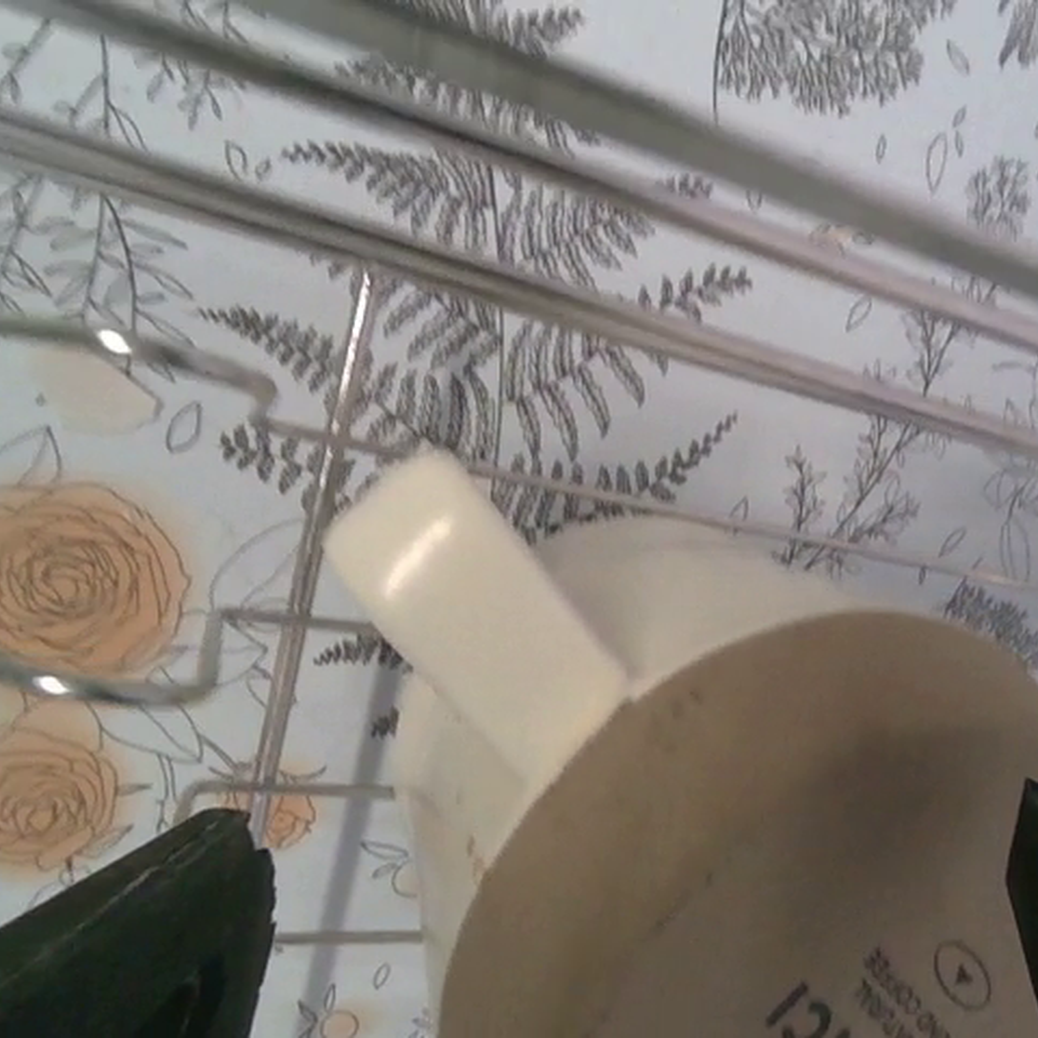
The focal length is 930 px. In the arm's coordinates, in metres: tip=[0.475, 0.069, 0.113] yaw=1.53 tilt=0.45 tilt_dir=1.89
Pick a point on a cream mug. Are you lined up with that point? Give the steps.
Cream mug: at (738, 801)
Going straight down, the gripper lands at: (660, 857)
Offset right in the image ≈ 0.008 m
Offset up in the image ≈ 0.007 m
Image right, in the arm's axes = (cos(yaw), sin(yaw)) = (cos(1.53), sin(1.53)) = (0.041, 0.999)
Image up, in the arm's axes = (-sin(yaw), cos(yaw)) = (-0.999, 0.041)
Move = offset right · image right + offset up · image up = 0.008 · (0.041, 0.999) + 0.007 · (-0.999, 0.041) = (-0.007, 0.008) m
Goal = tip + move = (0.475, 0.069) + (-0.007, 0.008) = (0.468, 0.077) m
Length of the move = √((-0.007)² + 0.008²) = 0.011 m
Lined up (within 0.02 m)? 0.011 < 0.02, so yes
